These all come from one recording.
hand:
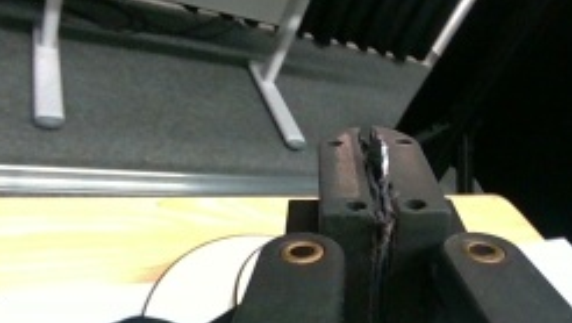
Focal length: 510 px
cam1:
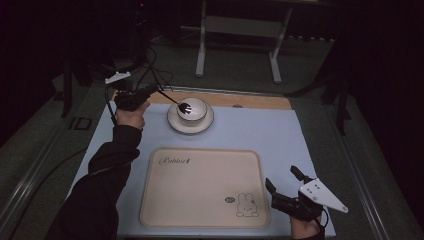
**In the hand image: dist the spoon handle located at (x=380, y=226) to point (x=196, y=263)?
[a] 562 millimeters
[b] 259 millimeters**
[b]

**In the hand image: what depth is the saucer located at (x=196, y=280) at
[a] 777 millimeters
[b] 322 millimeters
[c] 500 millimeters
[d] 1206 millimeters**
[b]

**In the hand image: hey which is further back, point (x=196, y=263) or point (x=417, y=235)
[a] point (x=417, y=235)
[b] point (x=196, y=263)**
[b]

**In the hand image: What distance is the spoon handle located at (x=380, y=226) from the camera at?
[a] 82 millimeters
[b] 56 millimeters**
[a]

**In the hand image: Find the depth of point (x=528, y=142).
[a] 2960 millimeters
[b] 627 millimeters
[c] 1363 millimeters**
[c]

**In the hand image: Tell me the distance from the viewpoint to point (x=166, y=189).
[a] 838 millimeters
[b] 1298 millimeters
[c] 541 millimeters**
[b]

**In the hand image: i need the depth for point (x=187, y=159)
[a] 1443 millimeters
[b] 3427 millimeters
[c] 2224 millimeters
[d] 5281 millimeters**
[a]

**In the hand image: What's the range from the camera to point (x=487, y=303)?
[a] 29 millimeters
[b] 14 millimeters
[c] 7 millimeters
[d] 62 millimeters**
[d]

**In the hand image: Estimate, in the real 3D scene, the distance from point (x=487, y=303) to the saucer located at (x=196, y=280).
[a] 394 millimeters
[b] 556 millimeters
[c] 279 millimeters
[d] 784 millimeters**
[c]

